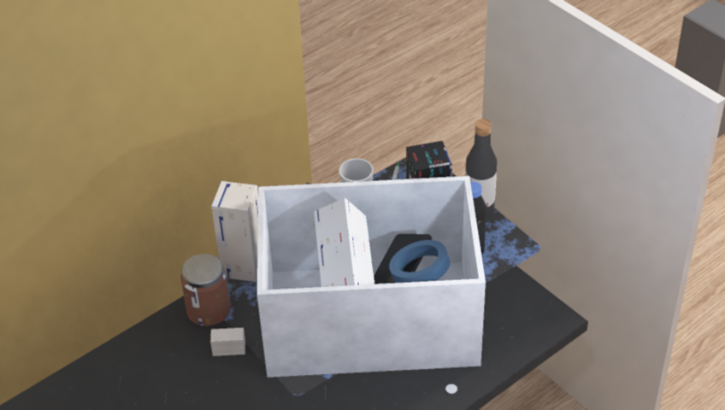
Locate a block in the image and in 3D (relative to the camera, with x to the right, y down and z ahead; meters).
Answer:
(227, 342), at (-0.240, 0.245, 2.388)

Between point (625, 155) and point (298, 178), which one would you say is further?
point (298, 178)

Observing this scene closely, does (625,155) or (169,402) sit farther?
(625,155)

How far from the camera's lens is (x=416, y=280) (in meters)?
2.304

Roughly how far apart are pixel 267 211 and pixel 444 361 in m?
0.421

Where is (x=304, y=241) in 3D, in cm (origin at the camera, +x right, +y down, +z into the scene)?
(-10.8, 6.8, 249.8)

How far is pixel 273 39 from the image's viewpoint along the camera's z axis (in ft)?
9.075

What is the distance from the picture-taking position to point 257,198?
97.28 inches

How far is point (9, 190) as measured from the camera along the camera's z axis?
2.513 m

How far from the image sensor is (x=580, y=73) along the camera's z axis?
2551 millimetres

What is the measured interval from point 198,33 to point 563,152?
30.31 inches

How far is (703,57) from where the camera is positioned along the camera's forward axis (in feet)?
11.824

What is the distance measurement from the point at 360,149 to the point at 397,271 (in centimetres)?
148.6

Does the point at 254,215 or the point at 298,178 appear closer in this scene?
the point at 254,215

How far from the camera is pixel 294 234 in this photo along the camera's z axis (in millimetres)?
2484

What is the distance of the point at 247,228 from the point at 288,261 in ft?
0.442

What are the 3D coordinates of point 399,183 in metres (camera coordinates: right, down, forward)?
(0.067, -0.039, 2.405)

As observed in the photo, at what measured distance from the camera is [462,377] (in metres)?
2.363
